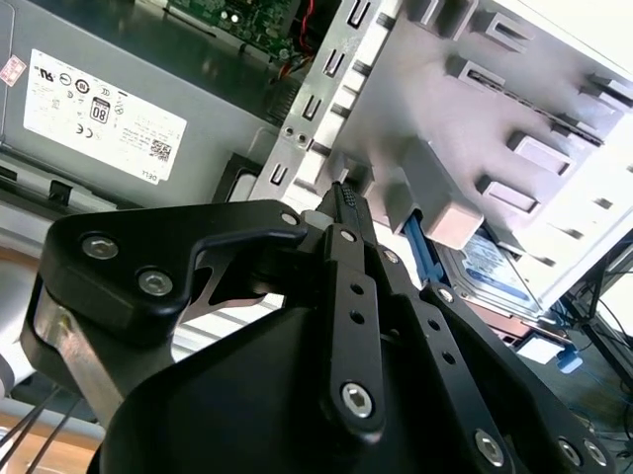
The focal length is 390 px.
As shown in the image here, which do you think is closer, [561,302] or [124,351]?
[124,351]

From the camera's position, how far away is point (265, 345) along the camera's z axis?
7.6 cm

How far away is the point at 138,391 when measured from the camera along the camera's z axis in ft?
0.191

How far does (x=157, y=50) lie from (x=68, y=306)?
181mm

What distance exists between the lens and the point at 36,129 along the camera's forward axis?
0.204m

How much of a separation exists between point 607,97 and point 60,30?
37.3cm

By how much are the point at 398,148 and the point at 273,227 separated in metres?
0.278

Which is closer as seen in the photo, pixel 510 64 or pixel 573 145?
pixel 510 64

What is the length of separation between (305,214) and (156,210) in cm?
5.6

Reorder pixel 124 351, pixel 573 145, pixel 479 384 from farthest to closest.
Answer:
pixel 573 145
pixel 479 384
pixel 124 351

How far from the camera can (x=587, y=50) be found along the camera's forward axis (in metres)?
0.312

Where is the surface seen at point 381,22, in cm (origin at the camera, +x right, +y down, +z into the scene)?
(5.3, -17.1, 31.2)

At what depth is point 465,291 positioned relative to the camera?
26.1 cm

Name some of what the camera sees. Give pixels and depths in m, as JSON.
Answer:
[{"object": "disk", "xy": [495, 264], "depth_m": 0.325}, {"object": "stand", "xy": [554, 89], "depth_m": 0.327}]

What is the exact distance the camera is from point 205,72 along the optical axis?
0.218 m

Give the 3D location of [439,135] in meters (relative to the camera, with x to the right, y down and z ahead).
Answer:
(0.112, -0.089, 0.351)

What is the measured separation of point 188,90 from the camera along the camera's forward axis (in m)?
0.192

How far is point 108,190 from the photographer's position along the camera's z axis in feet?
0.720
